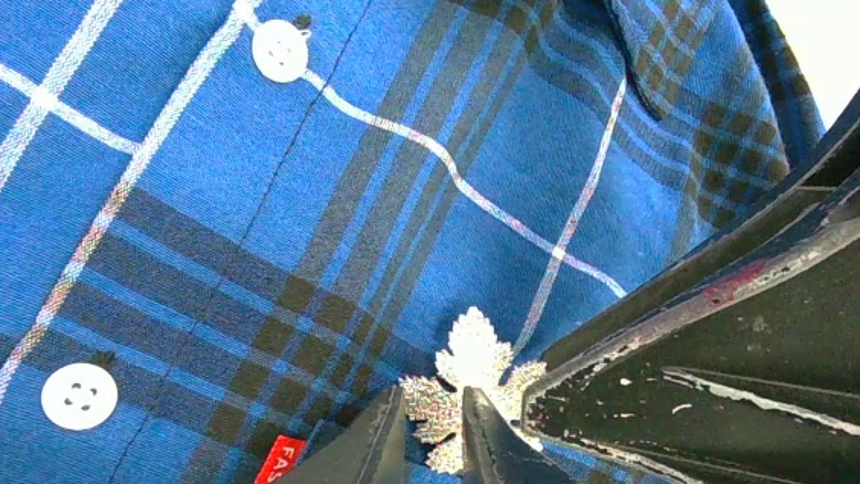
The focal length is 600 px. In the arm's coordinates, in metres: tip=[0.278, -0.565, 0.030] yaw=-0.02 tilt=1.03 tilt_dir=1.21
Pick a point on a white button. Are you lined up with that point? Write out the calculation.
White button: pixel (80, 397)
Going straight down, the gripper lands at: (427, 402)
Error right in the image ≈ -0.077 m
Error up in the image ≈ 0.002 m
Image right, in the arm's axes = (cos(yaw), sin(yaw)) = (cos(-0.02), sin(-0.02)) = (1.000, -0.020)
Image up, in the arm's axes = (-sin(yaw), cos(yaw)) = (0.020, 1.000)
Move = error right * image right + error up * image up = -0.077 * (1.000, -0.020) + 0.002 * (0.020, 1.000) = (-0.077, 0.004) m
New position = tip + move = (0.278, -0.565) + (-0.077, 0.004) = (0.201, -0.561) m
Distance to move = sqrt((-0.077)^2 + 0.004^2) = 0.077 m
Lined up (within 0.02 m)? 0.077 >= 0.02, so no
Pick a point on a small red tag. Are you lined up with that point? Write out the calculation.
Small red tag: pixel (287, 448)
Going straight down, the gripper lands at: (427, 402)
Error right in the image ≈ -0.036 m
Error up in the image ≈ -0.009 m
Image right, in the arm's axes = (cos(yaw), sin(yaw)) = (cos(-0.02), sin(-0.02)) = (1.000, -0.020)
Image up, in the arm's axes = (-sin(yaw), cos(yaw)) = (0.020, 1.000)
Move = error right * image right + error up * image up = -0.036 * (1.000, -0.020) + (-0.009) * (0.020, 1.000) = (-0.036, -0.008) m
New position = tip + move = (0.278, -0.565) + (-0.036, -0.008) = (0.242, -0.573) m
Distance to move = sqrt((-0.036)^2 + (-0.008)^2) = 0.037 m
Lined up (within 0.02 m)? 0.037 >= 0.02, so no
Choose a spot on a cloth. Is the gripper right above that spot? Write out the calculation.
Cloth: pixel (511, 135)
Going straight down, the gripper lands at: (427, 402)
Error right in the image ≈ 0.026 m
Error up in the image ≈ 0.073 m
Image right, in the arm's axes = (cos(yaw), sin(yaw)) = (cos(-0.02), sin(-0.02)) = (1.000, -0.020)
Image up, in the arm's axes = (-sin(yaw), cos(yaw)) = (0.020, 1.000)
Move = error right * image right + error up * image up = 0.026 * (1.000, -0.020) + 0.073 * (0.020, 1.000) = (0.027, 0.072) m
New position = tip + move = (0.278, -0.565) + (0.027, 0.072) = (0.305, -0.493) m
Distance to move = sqrt(0.027^2 + 0.072^2) = 0.077 m
Lined up (within 0.02 m)? 0.077 >= 0.02, so no
